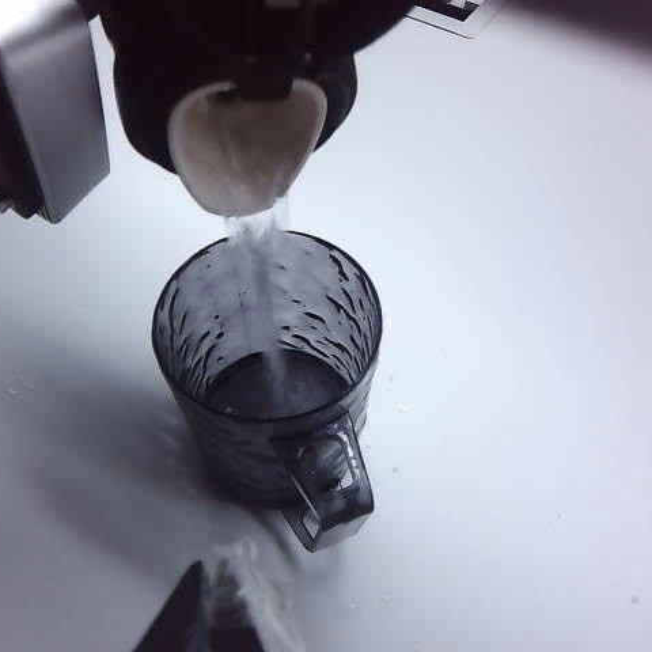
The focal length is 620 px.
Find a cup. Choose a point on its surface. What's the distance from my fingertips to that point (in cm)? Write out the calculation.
Where the fingertips would meet: pixel (212, 564), depth ≈ 9.6 cm
Cup: pixel (266, 363), depth ≈ 28.3 cm
Ahead = object depth - fingertip depth = 28.3 - 9.6 = 18.7 cm
Right of the fingertips ≈ 0.8 cm
Down from the fingertips ≈ -1.9 cm
Straight-line distance = √(ahead² + right² + down²) = √(18.7² + 0.8² + (-1.9)²) = 18.8 cm
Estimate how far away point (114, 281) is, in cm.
33.9
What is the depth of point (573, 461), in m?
0.272
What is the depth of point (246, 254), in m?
0.230
